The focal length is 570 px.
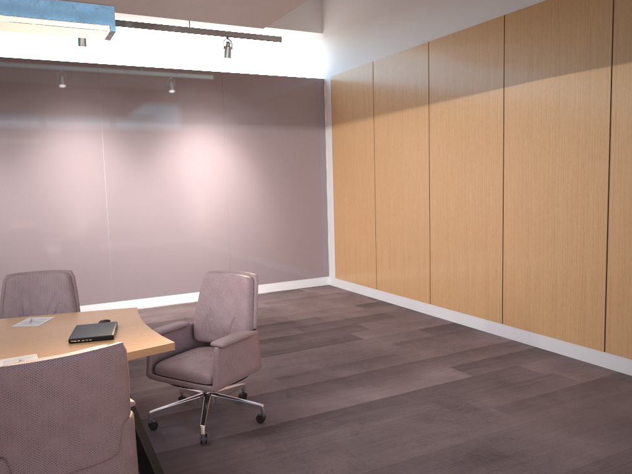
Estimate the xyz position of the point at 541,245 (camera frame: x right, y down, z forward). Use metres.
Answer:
(2.00, 0.08, 5.07)

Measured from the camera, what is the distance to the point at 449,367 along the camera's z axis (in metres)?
4.72

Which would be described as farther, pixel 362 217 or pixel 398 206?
pixel 362 217

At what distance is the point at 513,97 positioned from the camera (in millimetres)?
5229

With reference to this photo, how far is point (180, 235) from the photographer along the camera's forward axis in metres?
7.47

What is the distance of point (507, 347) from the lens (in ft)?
17.1

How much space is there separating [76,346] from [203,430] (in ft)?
3.09

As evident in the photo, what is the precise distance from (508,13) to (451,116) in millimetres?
1141

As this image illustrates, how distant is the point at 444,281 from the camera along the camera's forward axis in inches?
246

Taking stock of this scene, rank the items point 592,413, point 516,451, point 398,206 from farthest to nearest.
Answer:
point 398,206, point 592,413, point 516,451

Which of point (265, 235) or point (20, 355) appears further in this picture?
point (265, 235)

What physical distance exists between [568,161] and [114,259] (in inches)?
207

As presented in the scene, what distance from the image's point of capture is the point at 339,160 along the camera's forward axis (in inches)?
318

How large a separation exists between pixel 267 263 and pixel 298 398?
13.4ft

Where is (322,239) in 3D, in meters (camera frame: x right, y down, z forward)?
(0.10, 0.04, 8.48)

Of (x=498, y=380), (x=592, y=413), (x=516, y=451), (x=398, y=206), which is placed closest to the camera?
(x=516, y=451)

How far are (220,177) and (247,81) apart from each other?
1366mm

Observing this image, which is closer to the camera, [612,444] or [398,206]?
[612,444]

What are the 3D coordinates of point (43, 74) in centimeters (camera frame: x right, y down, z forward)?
(-314, -188, 658)

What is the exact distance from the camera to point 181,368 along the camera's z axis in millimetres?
3555

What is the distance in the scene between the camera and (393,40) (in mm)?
6771

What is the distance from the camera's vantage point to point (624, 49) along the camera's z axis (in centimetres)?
427

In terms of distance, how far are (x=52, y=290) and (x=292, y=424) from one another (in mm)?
2030
